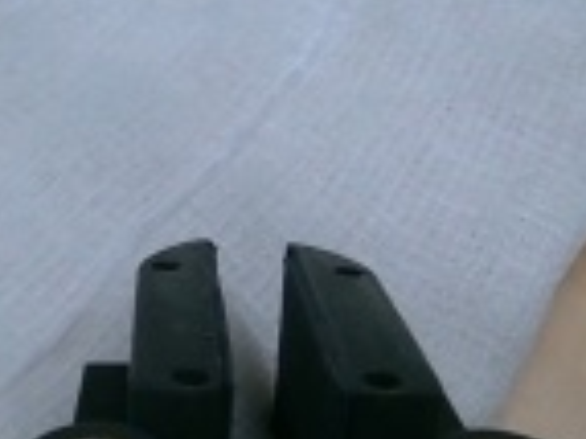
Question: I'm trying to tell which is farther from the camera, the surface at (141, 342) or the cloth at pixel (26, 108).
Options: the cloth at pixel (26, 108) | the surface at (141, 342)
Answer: the cloth at pixel (26, 108)

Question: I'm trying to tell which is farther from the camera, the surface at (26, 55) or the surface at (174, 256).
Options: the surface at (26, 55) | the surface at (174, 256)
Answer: the surface at (26, 55)

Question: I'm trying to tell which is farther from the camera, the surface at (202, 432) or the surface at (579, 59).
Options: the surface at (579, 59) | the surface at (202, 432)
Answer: the surface at (579, 59)

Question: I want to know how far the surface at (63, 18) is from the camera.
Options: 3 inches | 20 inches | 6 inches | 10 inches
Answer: 6 inches

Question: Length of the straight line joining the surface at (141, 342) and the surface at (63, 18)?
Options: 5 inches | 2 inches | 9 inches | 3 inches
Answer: 3 inches

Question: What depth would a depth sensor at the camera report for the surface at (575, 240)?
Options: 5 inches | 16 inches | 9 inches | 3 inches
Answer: 5 inches

